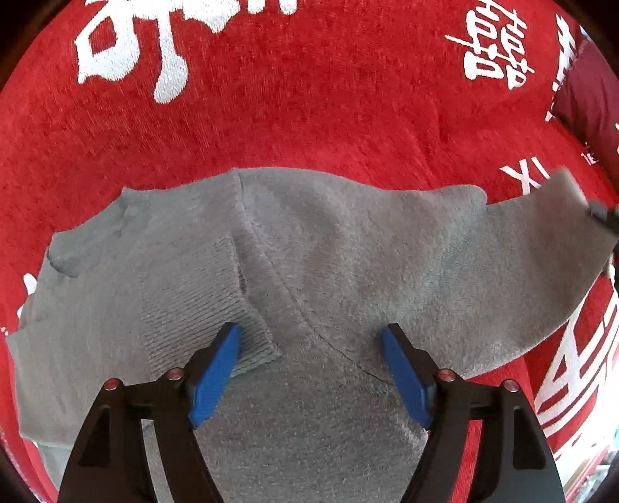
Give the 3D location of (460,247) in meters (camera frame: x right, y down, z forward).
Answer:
(0.114, -0.011, 0.155)

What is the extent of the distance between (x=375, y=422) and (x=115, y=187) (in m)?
0.261

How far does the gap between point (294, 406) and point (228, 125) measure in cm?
19.6

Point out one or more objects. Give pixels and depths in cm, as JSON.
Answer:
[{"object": "small grey sweater", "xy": [348, 271], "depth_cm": 14.3}, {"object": "ribbed cuff", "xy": [200, 310], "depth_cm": 13.4}, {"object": "red cloth", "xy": [310, 97], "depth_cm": 15.7}]

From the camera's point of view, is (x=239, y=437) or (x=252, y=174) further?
(x=252, y=174)

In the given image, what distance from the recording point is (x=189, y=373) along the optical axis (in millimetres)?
79

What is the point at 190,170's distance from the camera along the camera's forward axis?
0.170 meters

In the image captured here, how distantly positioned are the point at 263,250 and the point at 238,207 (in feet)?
0.134

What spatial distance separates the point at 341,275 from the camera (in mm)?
142

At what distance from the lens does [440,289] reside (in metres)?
0.143

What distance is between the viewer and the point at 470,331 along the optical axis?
0.128m

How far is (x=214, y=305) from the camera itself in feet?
0.441

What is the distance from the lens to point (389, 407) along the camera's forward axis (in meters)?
0.110

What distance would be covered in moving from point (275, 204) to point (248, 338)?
0.307ft

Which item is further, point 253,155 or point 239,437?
point 253,155

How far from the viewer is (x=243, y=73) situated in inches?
4.93

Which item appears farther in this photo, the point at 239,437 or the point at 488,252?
the point at 488,252

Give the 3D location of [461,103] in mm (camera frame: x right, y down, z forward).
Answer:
(168, -176, 181)
